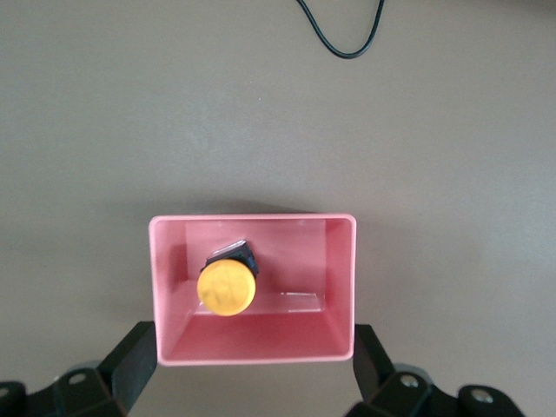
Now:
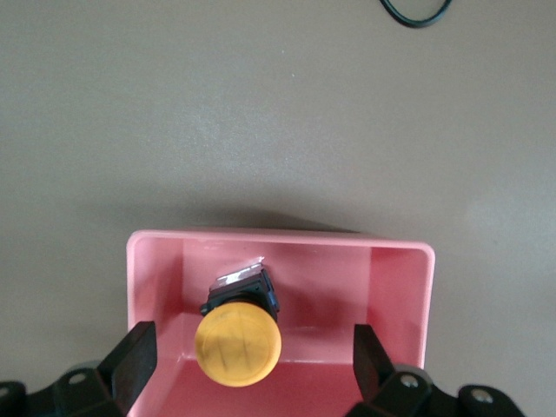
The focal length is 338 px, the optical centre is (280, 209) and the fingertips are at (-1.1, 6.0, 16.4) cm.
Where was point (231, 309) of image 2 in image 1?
[220, 263]
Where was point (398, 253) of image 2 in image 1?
[336, 224]
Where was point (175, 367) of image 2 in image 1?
[185, 319]
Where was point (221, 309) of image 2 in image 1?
[214, 264]
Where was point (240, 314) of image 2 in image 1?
[226, 266]
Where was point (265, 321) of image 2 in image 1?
[243, 271]
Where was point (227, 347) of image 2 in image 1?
[219, 289]
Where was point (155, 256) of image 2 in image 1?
[168, 235]
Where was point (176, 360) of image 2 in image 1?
[186, 314]
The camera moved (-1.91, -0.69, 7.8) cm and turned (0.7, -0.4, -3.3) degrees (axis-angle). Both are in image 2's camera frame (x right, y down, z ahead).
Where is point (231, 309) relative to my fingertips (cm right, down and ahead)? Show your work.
In image 1: (220, 263)
Lens distortion: small
Without the rotation = (220, 263) rotated by (-0.7, 0.4, 3.3) degrees = (219, 264)
Disparity in y = 264 - 309 = -45 px
Pixels from centre = 264 - 209 = 55 px
Depth = (focal length * move down - pixels from centre * move ahead) / disparity = (338 * (-0.69) - 55 * 7.8) / (-45) = (-233.22 - 429) / (-45) = -662.22 / (-45) = 14.7 cm
Right of the camera = (x - centre x) * depth / focal length = (231 - 280) * 14.7 / 338 = -2.1 cm
Down from the camera = (y - centre y) * depth / focal length = (309 - 209) * 14.7 / 338 = 4.3 cm
From the fingertips = (right, down, depth) - fingertips = (-2.1, 4.3, 14.7) - (-1.1, 6.0, 16.4) = (-1.0, -1.7, -1.7) cm
Would the fingertips close on that exact spot? maybe
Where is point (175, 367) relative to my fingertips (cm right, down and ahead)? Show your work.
In image 1: (185, 319)
Lens distortion: small
Without the rotation = (185, 319) rotated by (-0.7, 0.4, 3.3) degrees = (181, 318)
Disparity in y = 318 - 367 = -49 px
Pixels from centre = 318 - 209 = 109 px
Depth = (focal length * move down - pixels from centre * move ahead) / disparity = (338 * (-0.69) - 109 * 7.8) / (-49) = (-233.22 - 850.2) / (-49) = -1083.42 / (-49) = 22.1 cm
Right of the camera = (x - centre x) * depth / focal length = (175 - 280) * 22.1 / 338 = -6.9 cm
Down from the camera = (y - centre y) * depth / focal length = (367 - 209) * 22.1 / 338 = 10.3 cm
From the fingertips = (right, down, depth) - fingertips = (-6.9, 10.3, 22.1) - (-1.1, 6.0, 16.4) = (-5.8, 4.3, 5.7) cm
Would the fingertips close on that exact spot? no
